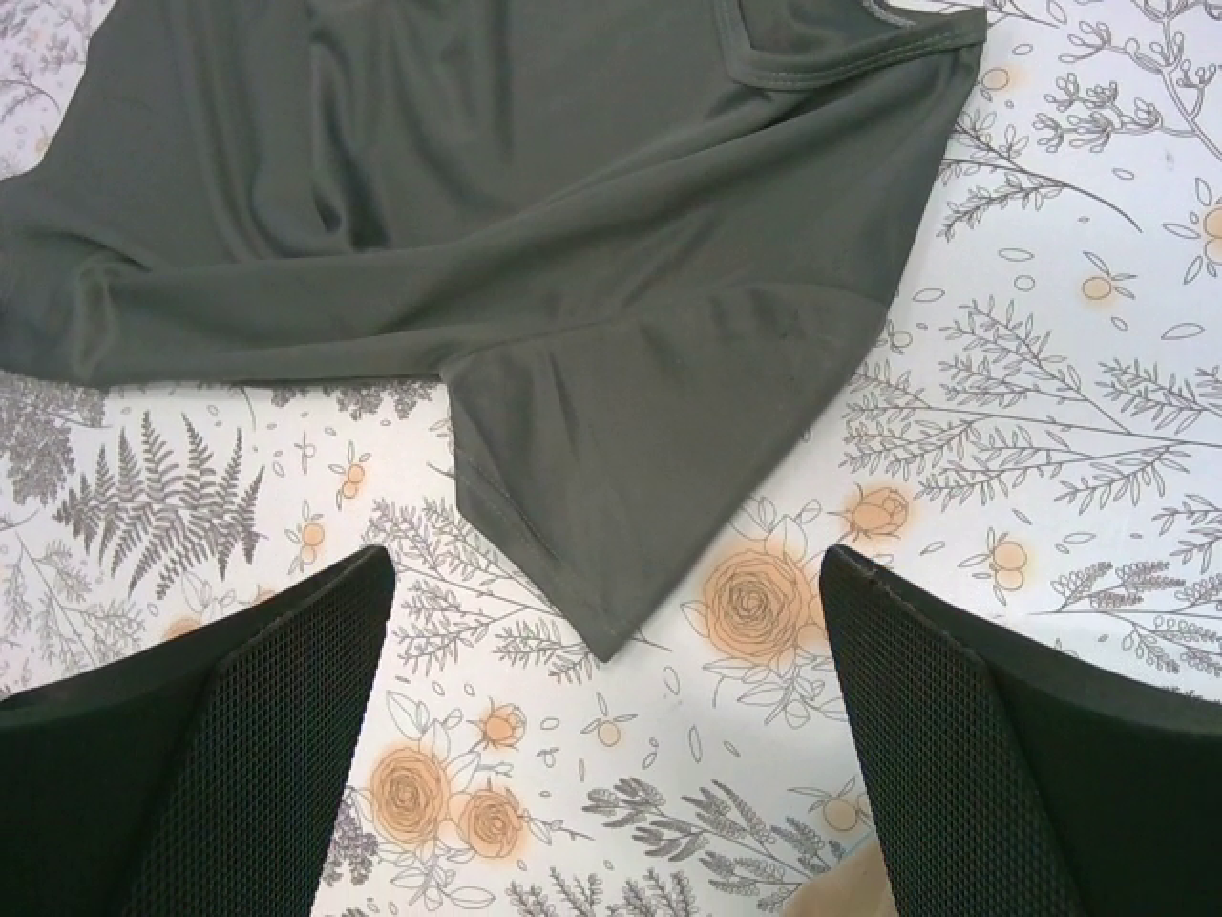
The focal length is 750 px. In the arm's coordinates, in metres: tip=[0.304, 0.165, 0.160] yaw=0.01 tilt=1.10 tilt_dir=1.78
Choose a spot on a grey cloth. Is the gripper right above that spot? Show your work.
Grey cloth: pixel (625, 218)
Where the gripper would land: (750, 588)
Gap right in the image ≈ -0.047 m
Gap up in the image ≈ 0.155 m
Image right, in the arm's axes = (cos(yaw), sin(yaw)) = (cos(0.01), sin(0.01)) = (1.000, 0.010)
Image up, in the arm's axes = (-sin(yaw), cos(yaw)) = (-0.010, 1.000)
Move = gap right × image right + gap up × image up = -0.047 × (1.000, 0.010) + 0.155 × (-0.010, 1.000) = (-0.049, 0.155) m
Goal = tip + move = (0.304, 0.165) + (-0.049, 0.155) = (0.255, 0.320) m
Distance to move = √((-0.049)² + 0.155²) = 0.163 m
Lined up (within 0.02 m)? 0.163 ≥ 0.02, so no
